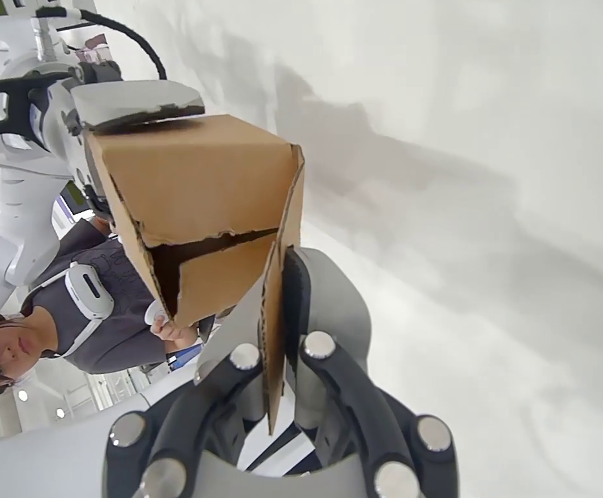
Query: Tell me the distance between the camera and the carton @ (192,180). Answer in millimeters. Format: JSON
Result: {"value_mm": 130}
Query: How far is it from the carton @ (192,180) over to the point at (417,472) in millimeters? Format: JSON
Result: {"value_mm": 125}
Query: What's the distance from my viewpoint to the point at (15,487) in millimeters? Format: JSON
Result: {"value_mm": 282}
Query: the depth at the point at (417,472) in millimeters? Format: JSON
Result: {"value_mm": 60}
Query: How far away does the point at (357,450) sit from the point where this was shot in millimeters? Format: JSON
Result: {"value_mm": 62}
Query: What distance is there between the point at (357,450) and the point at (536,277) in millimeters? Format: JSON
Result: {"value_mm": 106}
